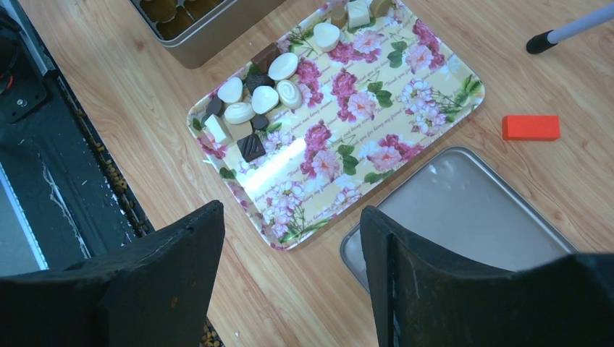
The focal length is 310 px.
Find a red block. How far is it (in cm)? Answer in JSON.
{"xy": [525, 128], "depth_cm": 32.6}
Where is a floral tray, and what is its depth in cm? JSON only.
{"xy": [391, 90], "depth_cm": 36.3}
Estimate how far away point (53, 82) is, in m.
0.444
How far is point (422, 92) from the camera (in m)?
0.358
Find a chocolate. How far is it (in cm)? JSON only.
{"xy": [263, 59], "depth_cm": 37.2}
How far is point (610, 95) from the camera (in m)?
0.331
